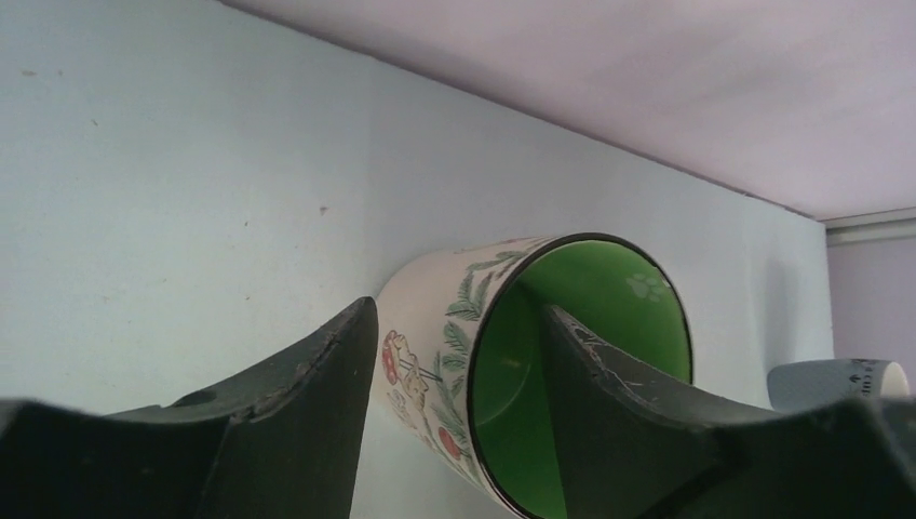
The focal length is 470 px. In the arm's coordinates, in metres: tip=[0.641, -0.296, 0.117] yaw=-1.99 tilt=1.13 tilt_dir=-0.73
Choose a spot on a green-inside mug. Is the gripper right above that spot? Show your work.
Green-inside mug: pixel (456, 381)
Spot straight below the gripper: (453, 315)
Error right in the image ~ 0.000 m
Error up in the image ~ -0.021 m
Image right, in the arm's axes = (cos(yaw), sin(yaw)) = (cos(-1.99), sin(-1.99)) = (-0.407, -0.913)
Image up, in the arm's axes = (-sin(yaw), cos(yaw)) = (0.913, -0.407)
Move = error right * image right + error up * image up = 0.000 * (-0.407, -0.913) + (-0.021) * (0.913, -0.407) = (-0.019, 0.009) m
Target = tip + move = (0.641, -0.296) + (-0.019, 0.009) = (0.622, -0.287) m
Distance to move = sqrt((-0.019)**2 + 0.009**2) = 0.021 m
Lined up (within 0.02 m)? 0.021 >= 0.02, so no
